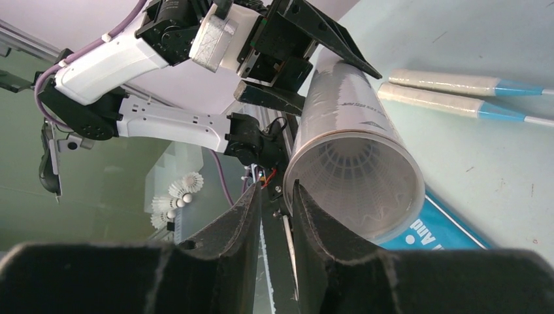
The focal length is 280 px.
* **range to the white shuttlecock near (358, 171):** 17.9 cm
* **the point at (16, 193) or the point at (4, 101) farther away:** the point at (16, 193)
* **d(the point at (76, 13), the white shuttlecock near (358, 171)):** 75.8 cm
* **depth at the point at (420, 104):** 43.7 cm
